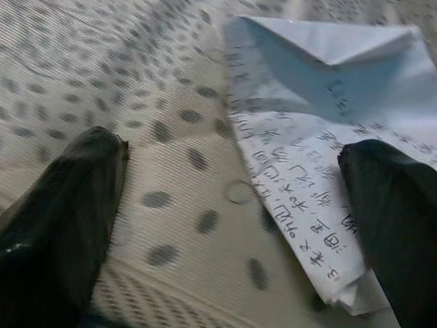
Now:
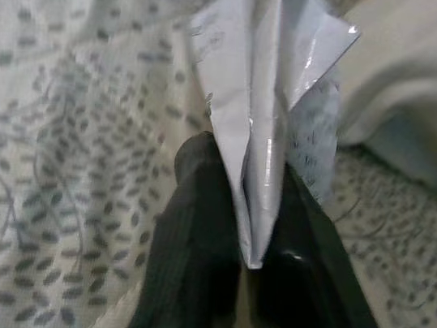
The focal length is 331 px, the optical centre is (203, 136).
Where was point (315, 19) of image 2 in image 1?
out of view
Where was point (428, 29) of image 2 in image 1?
out of view
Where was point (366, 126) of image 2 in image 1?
out of view
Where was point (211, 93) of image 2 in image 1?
moved
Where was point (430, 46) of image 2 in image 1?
out of view
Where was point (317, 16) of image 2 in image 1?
out of view
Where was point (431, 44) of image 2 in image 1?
out of view
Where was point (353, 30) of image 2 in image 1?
out of view
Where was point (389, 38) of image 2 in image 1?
out of view
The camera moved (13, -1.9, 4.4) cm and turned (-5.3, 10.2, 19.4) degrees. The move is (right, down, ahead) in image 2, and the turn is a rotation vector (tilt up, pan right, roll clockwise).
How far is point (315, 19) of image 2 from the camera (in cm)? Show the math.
In image 1: out of view, so can't triangulate
Estimated depth ≈ 8.3 cm
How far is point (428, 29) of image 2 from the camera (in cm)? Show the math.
In image 1: out of view, so can't triangulate
Estimated depth ≈ 13.5 cm
